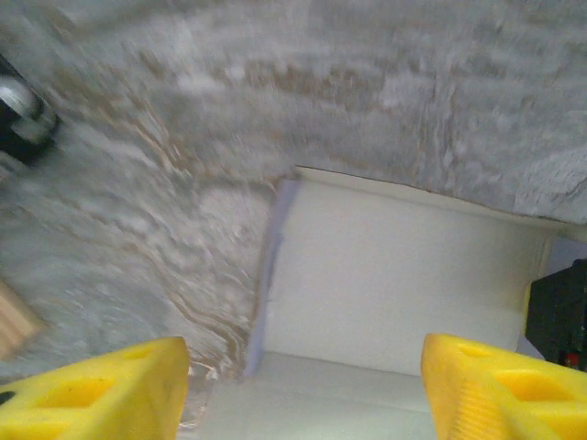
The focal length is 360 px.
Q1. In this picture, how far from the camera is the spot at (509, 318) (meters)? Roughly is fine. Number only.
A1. 0.29

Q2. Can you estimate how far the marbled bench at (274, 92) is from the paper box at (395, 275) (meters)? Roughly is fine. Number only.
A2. 0.18

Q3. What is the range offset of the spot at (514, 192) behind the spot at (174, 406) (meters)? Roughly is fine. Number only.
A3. 0.22

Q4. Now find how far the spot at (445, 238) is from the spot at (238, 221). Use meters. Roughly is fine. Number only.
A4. 0.17

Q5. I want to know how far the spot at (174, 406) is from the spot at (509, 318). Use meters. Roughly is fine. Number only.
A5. 0.29

